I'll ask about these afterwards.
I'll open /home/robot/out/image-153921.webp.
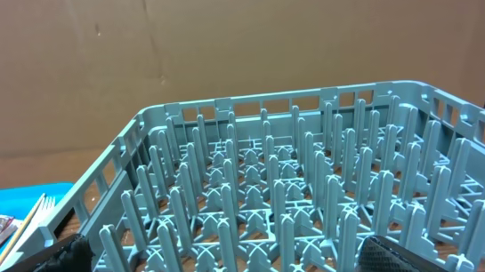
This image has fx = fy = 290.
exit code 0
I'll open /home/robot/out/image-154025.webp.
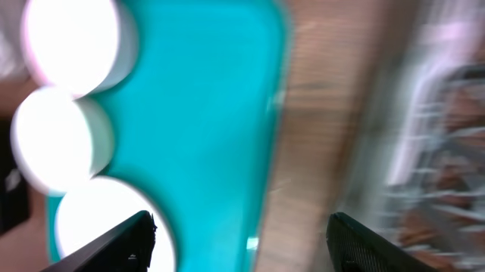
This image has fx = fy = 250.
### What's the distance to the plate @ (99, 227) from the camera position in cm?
The camera is 34.0 centimetres from the plate @ (99, 227).

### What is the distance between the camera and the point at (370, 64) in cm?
The point at (370, 64) sits about 21.3 centimetres away.

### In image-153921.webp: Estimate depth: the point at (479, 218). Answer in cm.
Looks like 24.2 centimetres.

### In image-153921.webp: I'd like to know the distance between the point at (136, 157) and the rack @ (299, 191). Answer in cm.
About 25.0 centimetres, straight-line.

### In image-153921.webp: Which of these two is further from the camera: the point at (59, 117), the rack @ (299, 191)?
Probably the point at (59, 117).

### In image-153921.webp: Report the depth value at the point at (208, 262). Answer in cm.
Close to 30.1 centimetres.

